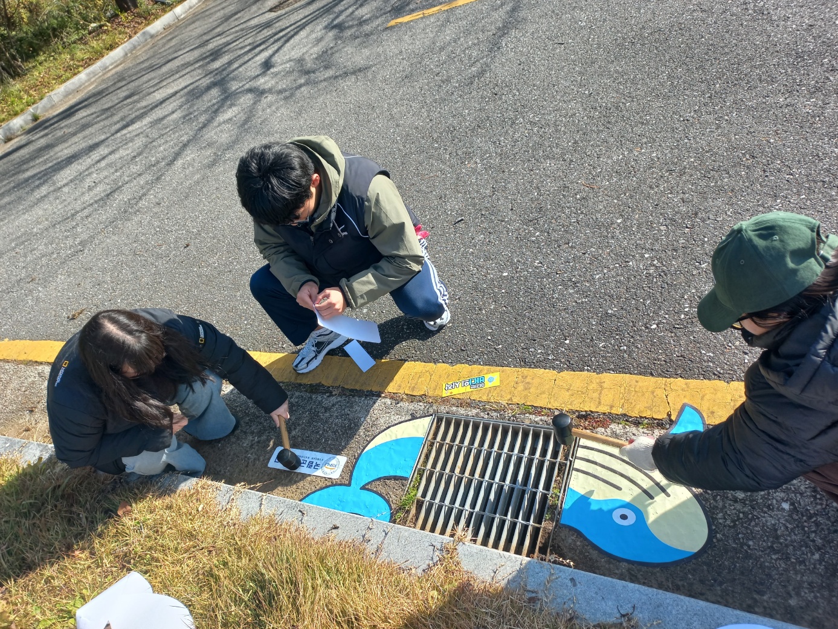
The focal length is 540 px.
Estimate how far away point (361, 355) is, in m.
3.168
